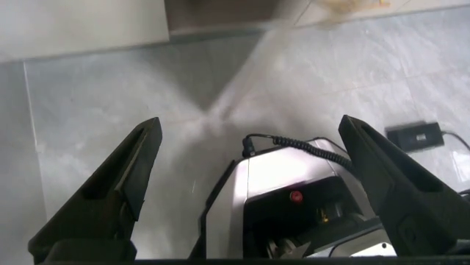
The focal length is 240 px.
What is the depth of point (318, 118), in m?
0.871
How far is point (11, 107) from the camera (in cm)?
61.1
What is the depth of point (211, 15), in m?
0.675
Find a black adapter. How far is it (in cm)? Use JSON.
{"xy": [415, 135], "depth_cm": 88.2}
